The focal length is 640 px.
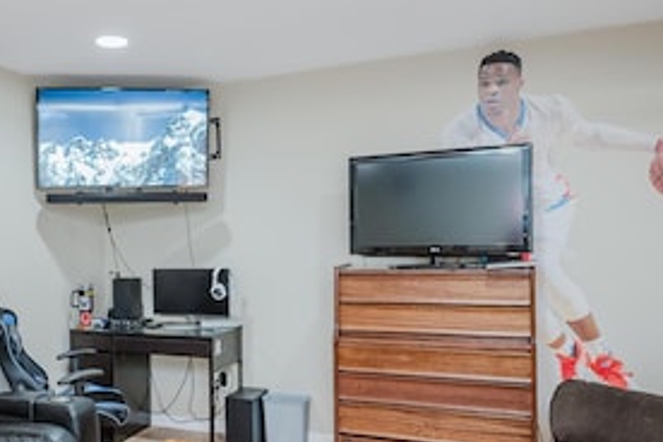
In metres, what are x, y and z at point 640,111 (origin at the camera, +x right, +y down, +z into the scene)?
(1.53, -0.55, 3.83)

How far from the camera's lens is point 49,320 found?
3.97 metres

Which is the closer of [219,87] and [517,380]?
[517,380]

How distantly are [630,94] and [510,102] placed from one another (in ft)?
1.84

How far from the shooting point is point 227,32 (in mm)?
3385

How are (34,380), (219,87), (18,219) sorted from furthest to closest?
1. (219,87)
2. (18,219)
3. (34,380)

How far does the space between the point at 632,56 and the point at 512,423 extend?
201 cm

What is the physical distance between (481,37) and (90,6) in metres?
2.11

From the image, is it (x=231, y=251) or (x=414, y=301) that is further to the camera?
(x=231, y=251)

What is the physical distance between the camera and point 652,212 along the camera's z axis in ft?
12.5

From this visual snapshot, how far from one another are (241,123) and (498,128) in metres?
1.59

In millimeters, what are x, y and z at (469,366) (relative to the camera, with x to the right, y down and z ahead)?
(660, 755, 3477)

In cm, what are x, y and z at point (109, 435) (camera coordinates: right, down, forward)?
(-147, 143, 394)

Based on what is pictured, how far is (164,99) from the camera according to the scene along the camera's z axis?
402cm

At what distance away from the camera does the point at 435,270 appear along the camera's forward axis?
356cm

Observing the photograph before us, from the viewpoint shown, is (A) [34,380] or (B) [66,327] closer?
(A) [34,380]

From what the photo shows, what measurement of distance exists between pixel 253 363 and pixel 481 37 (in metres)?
2.41

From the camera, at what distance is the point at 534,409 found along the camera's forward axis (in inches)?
134

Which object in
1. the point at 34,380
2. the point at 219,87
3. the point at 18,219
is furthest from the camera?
the point at 219,87

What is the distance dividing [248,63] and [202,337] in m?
1.72

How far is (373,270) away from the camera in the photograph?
365cm

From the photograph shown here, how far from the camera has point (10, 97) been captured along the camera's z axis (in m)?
3.73

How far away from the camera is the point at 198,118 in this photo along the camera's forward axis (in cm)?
406
